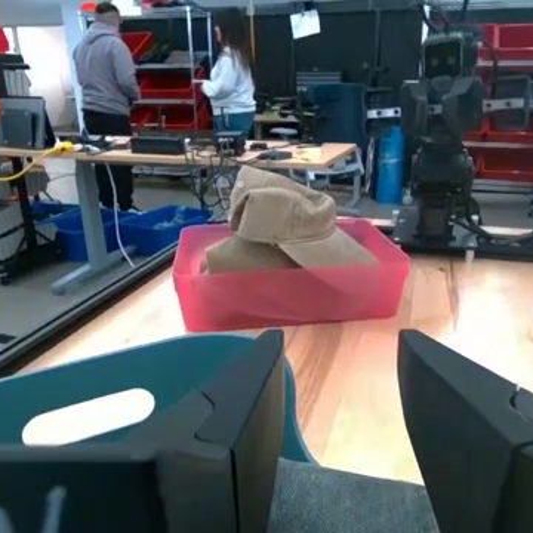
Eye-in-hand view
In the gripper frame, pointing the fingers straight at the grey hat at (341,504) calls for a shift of 0.8 centimetres to the right and 11.6 centimetres down.
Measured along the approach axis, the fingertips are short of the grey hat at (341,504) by 7.0 centimetres.
